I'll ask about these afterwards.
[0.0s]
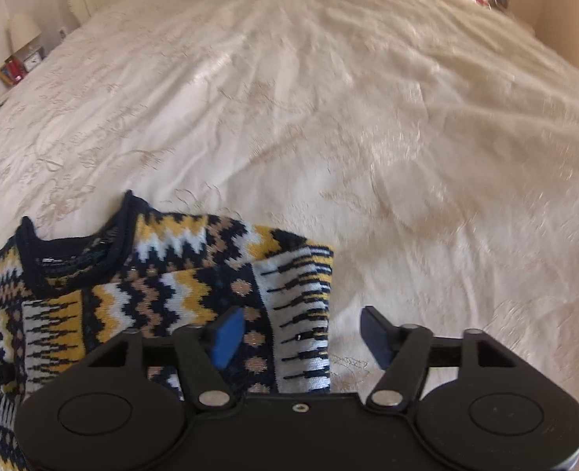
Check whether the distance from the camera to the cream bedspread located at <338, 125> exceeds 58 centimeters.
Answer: no
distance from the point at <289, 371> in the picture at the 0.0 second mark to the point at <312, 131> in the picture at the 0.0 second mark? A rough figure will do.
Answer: about 20 centimeters
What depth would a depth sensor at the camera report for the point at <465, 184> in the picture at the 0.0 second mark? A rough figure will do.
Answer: about 19 centimeters
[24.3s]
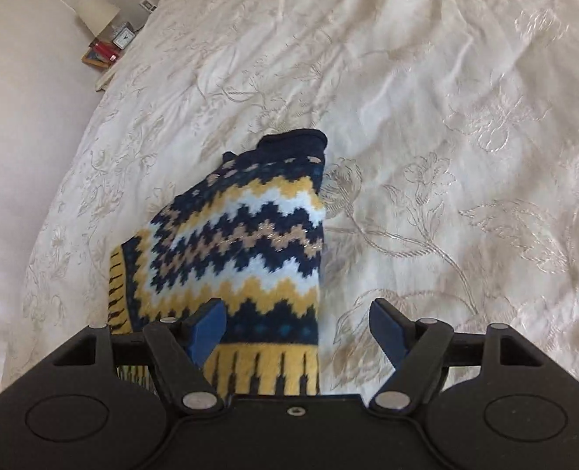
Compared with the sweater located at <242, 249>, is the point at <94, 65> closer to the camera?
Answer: no
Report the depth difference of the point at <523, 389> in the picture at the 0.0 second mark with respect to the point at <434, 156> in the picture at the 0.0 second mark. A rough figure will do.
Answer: about -17 centimeters
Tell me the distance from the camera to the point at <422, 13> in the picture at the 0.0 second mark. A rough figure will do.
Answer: about 50 centimeters
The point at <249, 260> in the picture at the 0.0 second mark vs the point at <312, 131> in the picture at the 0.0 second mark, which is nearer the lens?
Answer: the point at <249, 260> in the picture at the 0.0 second mark
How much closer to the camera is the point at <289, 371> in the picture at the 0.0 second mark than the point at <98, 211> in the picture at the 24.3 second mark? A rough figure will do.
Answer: 28 centimeters
